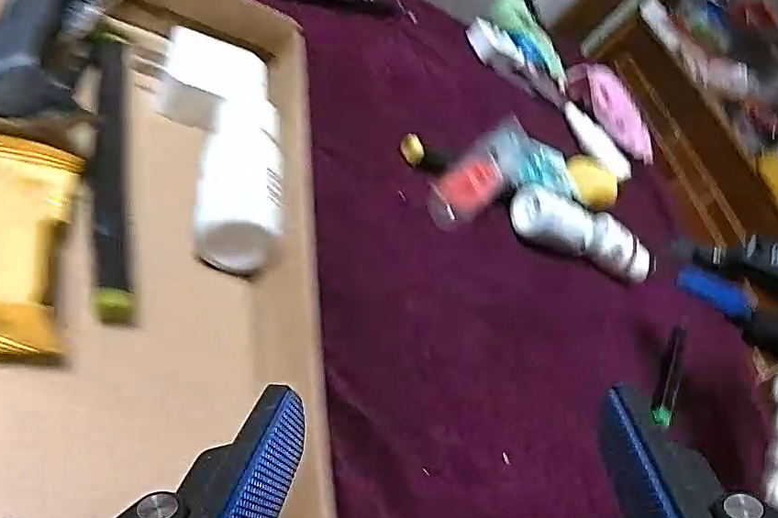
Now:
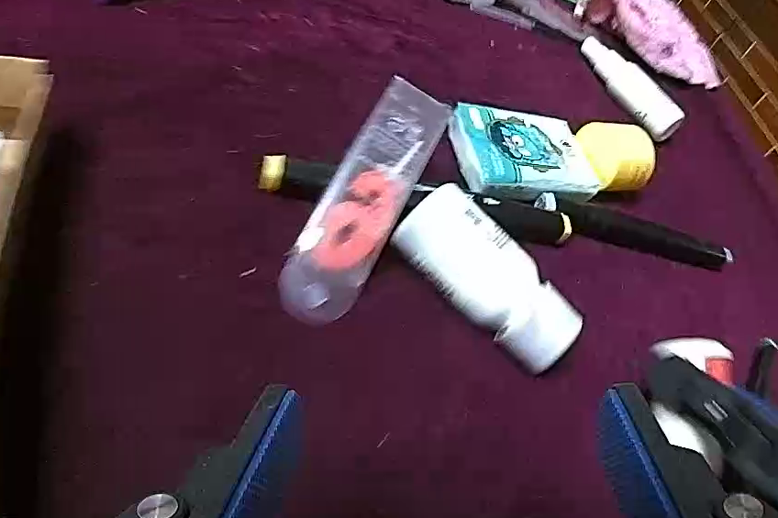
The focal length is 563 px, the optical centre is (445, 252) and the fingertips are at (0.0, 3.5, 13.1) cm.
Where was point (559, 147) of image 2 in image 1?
[560, 168]
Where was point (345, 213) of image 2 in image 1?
[464, 178]
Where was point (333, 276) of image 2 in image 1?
[459, 210]
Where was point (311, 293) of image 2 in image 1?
[449, 214]
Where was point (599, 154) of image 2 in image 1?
[583, 179]
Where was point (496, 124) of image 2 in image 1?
[526, 145]
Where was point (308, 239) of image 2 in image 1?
[440, 189]
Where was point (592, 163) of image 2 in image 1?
[578, 184]
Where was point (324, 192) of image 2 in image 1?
[447, 167]
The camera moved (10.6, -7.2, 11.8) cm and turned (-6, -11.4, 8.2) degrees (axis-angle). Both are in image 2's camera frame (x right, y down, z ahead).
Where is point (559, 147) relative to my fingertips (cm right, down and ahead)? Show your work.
Same point in image 1: (560, 168)
Lens distortion: small
Without the rotation = (560, 168) rotated by (6, 11.4, -8.2) degrees = (668, 74)
Shift in x = 668 - 559 = 109 px
Pixels from centre = 668 - 445 = 223 px
Depth = (focal length × move right - pixels from centre × move ahead) / shift = (563 × 10.6 - 223 × 11.8) / 109 = (5967.8 - 2631.4) / 109 = 3336.4 / 109 = 30.6 cm
Right of the camera ≈ 6.4 cm
Down from the camera ≈ -5.9 cm
Offset = (right, down, depth) - fingertips = (6.4, -5.9, 30.6) - (0.0, 3.5, 13.1) = (6.4, -9.4, 17.5) cm
Between the fingers? no
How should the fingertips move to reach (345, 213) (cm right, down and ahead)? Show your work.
Same point in image 1: (464, 178)
Lens distortion: small
Without the rotation = (464, 178) rotated by (6, 11.4, -8.2) degrees = (564, 104)
Shift in x = 564 - 345 = 219 px
Pixels from centre = 564 - 445 = 119 px
Depth = (focal length × move right - pixels from centre × move ahead) / shift = (563 × 10.6 - 119 × 11.8) / 219 = (5967.8 - 1404.2) / 219 = 4563.6 / 219 = 20.8 cm
Right of the camera = (x - centre x) × depth / focal length = (345 - 445) × 20.8 / 563 = -3.7 cm
Down from the camera = (y - centre y) × depth / focal length = (213 - 252) × 20.8 / 563 = -1.4 cm
Offset = (right, down, depth) - fingertips = (-3.7, -1.4, 20.8) - (0.0, 3.5, 13.1) = (-3.7, -4.9, 7.7) cm
Between the fingers? no
